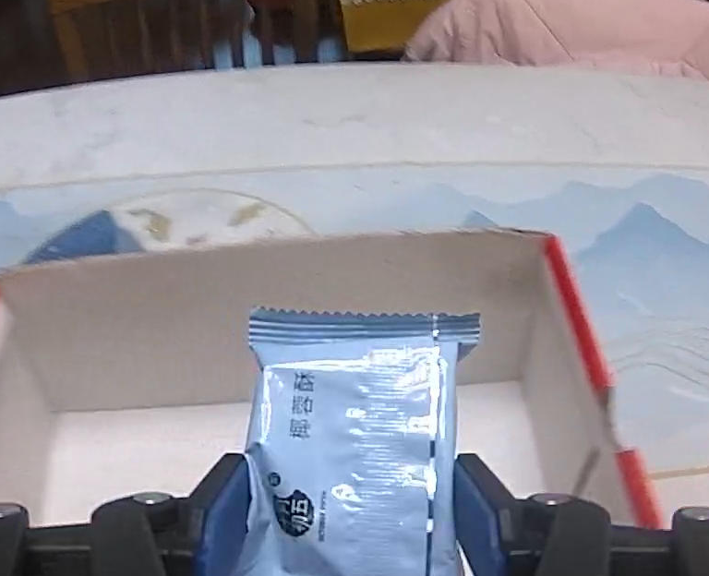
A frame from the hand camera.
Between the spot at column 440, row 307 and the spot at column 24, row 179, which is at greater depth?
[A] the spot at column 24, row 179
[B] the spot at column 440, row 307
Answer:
[A]
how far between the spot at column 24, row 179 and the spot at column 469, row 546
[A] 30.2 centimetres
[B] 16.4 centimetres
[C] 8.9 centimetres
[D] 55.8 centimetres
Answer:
[D]
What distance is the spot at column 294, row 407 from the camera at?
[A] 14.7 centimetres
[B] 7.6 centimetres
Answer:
[A]
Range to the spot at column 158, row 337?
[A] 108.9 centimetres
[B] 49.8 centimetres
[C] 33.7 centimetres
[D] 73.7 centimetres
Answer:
[C]
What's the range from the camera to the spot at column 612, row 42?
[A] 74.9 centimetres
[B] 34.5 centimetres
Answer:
[A]
